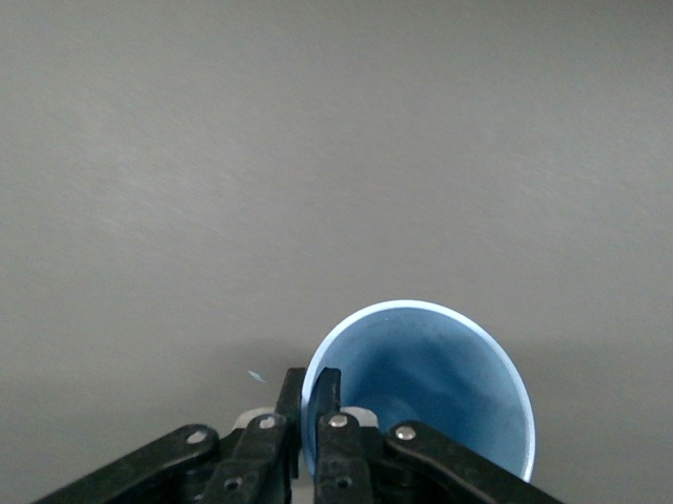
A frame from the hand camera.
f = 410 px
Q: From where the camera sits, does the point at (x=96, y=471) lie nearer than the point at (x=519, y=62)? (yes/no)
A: yes
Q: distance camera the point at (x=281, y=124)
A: 25.6 cm
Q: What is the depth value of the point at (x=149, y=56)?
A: 25.1 cm
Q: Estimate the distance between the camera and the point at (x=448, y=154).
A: 26.4 cm
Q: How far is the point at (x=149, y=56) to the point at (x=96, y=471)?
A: 24.1 cm
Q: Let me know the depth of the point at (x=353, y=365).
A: 19.4 cm
